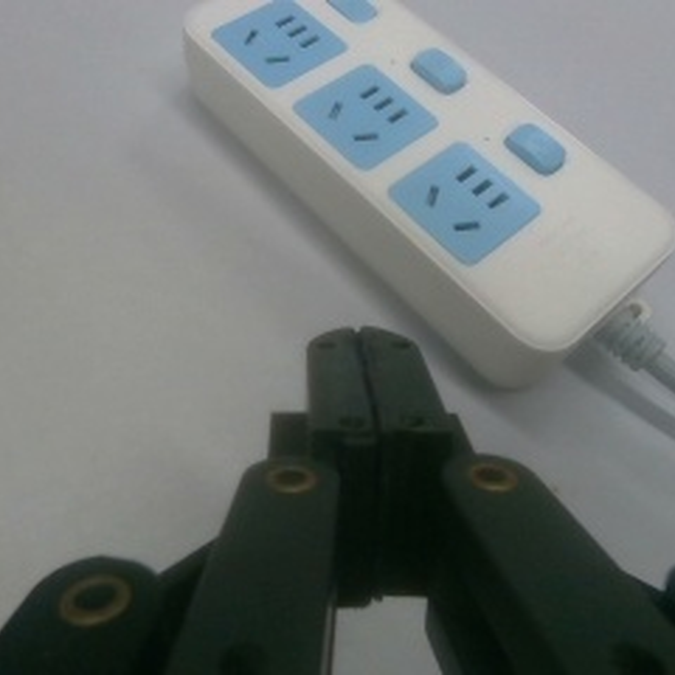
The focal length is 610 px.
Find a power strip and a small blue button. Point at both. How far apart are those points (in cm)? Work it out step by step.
Power strip: pixel (513, 234), depth ~ 17.2 cm
Small blue button: pixel (532, 147), depth ~ 18.4 cm
Offset across the image ~ 3.0 cm
Depth offset = 18.4 - 17.2 = 1.2 cm
Distance = sqrt(offset across the image**2 + depth offset**2) = sqrt(3.0**2 + 1.2**2) = 3.2 cm
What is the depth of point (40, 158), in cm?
21.1
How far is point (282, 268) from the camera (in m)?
0.197
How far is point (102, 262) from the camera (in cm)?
19.4
